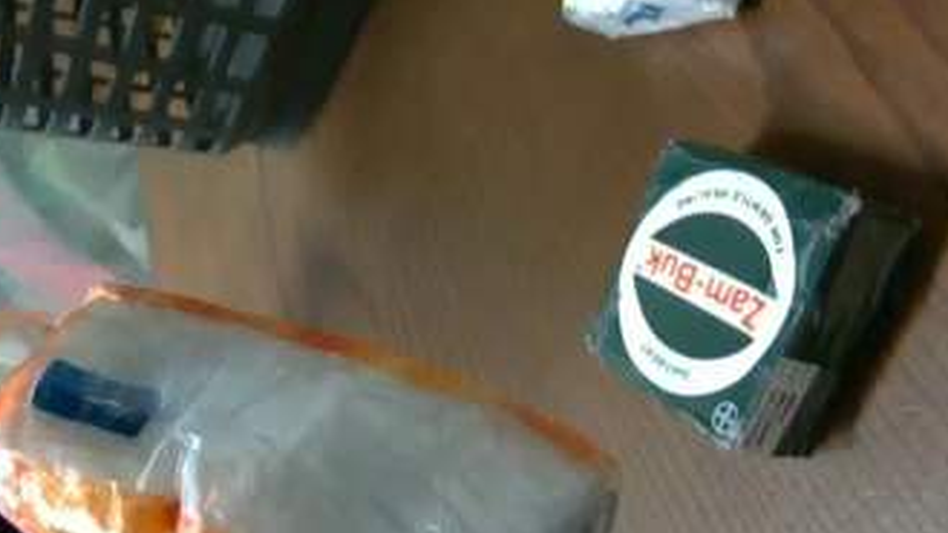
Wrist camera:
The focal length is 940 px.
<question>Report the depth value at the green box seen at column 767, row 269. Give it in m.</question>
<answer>0.215 m.</answer>
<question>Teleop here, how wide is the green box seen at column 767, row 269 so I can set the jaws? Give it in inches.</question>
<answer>2.6 in.</answer>
